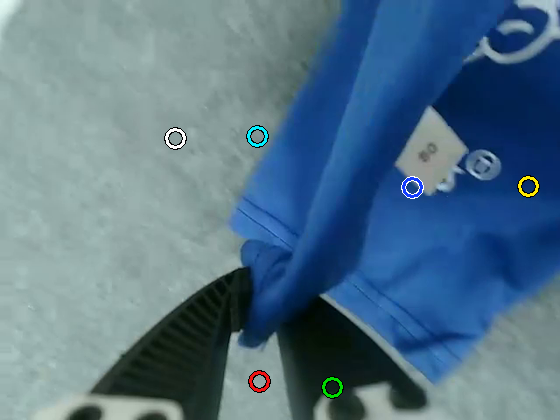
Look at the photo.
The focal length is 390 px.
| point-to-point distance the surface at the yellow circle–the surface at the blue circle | 1.9 inches |
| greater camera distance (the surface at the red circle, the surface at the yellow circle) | the surface at the red circle |
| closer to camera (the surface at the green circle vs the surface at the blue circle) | the surface at the green circle |
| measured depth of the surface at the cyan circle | 9.0 inches |
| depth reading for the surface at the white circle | 9.8 inches |
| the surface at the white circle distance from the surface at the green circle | 7.9 inches |
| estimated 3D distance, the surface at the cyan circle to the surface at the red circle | 6.0 inches |
